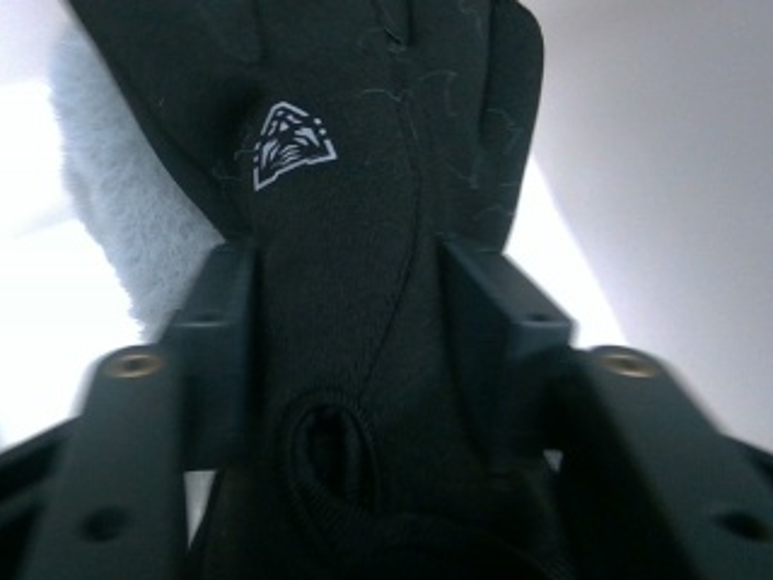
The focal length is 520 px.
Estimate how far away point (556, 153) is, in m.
0.205
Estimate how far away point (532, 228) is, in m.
0.195
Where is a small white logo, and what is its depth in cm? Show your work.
Location: (293, 146)
Edge pixels: (256, 151), (322, 125)
Size in the image = √((322 − 256)² + (151 − 125)²) = 71 px
Actual size ≈ 1.4 cm
Distance = focal length × actual size ÷ size in the image = 520 × 1.4 ÷ 71 = 10.3 cm
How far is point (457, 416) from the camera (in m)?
0.089
